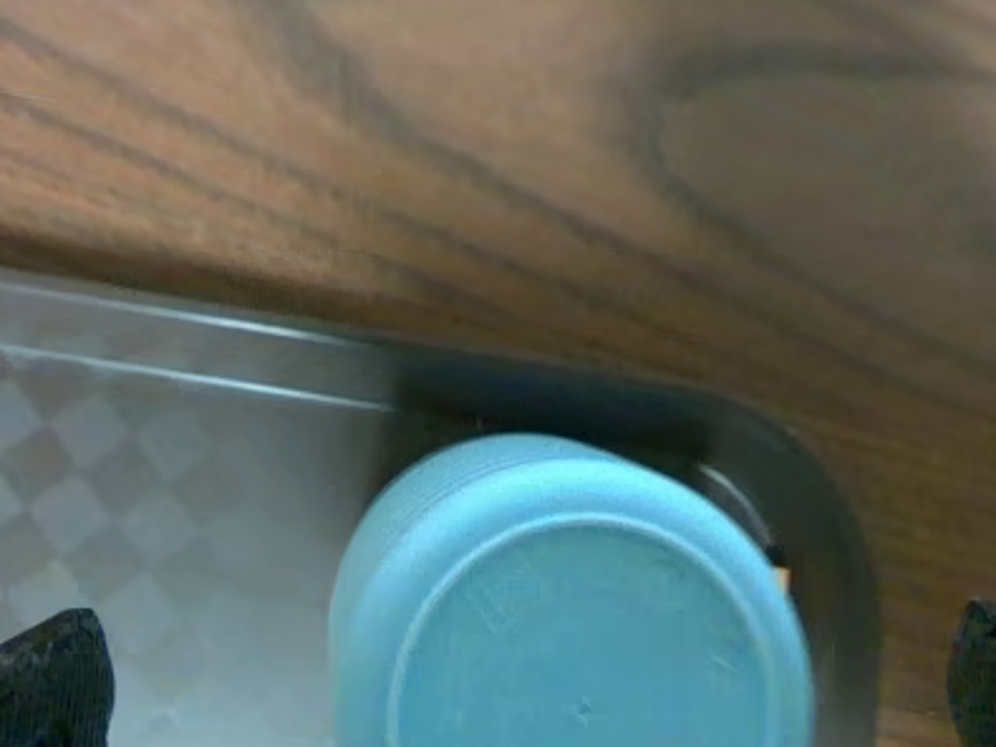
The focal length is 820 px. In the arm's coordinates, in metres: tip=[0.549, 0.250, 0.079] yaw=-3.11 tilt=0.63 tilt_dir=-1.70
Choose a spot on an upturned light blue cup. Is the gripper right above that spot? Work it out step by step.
Upturned light blue cup: pixel (581, 662)
Spot straight below the gripper: (533, 678)
Gap right in the image ≈ 0.005 m
Gap up in the image ≈ 0.002 m
Image right, in the arm's axes = (cos(yaw), sin(yaw)) = (cos(-3.11), sin(-3.11)) = (-1.000, -0.032)
Image up, in the arm's axes = (-sin(yaw), cos(yaw)) = (0.032, -1.000)
Move = gap right · image right + gap up · image up = 0.005 · (-1.000, -0.032) + 0.002 · (0.032, -1.000) = (-0.005, -0.002) m
New position = tip + move = (0.549, 0.250) + (-0.005, -0.002) = (0.544, 0.248) m
Distance to move = √((-0.005)² + (-0.002)²) = 0.005 m
Lined up (within 0.02 m)? 0.005 < 0.02, so yes
